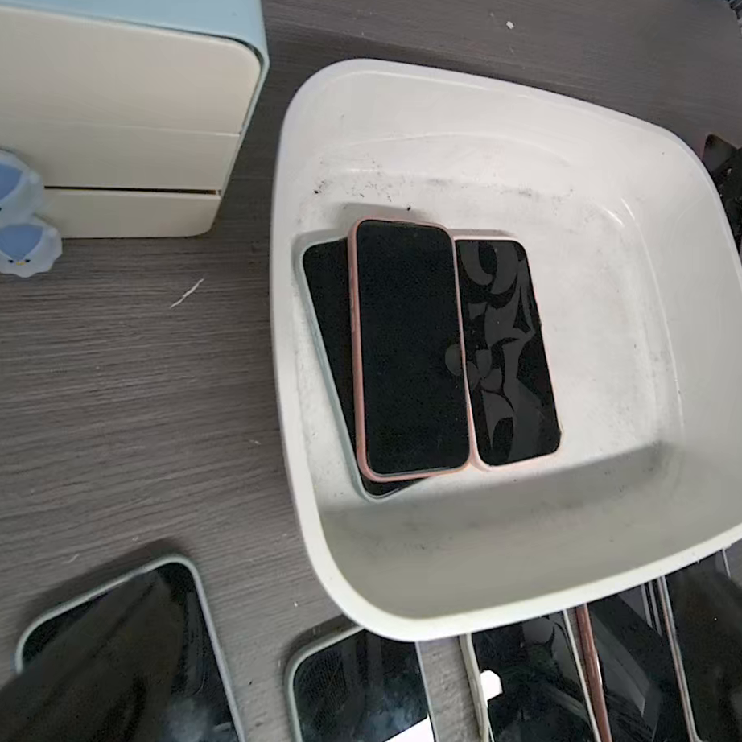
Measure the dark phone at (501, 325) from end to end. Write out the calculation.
Physical size ≈ 14.5 cm
Opposite edges: (489, 240), (521, 460)
Apparent size = √((521 - 489)² + (460 - 240)²) = 222 px
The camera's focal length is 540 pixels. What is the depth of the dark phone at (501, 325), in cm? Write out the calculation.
Depth = focal length · physical size / apparent size = 540 · 14.5 / 222 = 35.3 cm
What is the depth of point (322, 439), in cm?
30.9
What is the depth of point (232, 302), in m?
0.310
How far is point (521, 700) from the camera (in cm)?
32.5
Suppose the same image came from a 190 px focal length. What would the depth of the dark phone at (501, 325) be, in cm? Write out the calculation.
Depth = focal length · physical size / apparent size = 190 · 14.5 / 222 = 12.4 cm
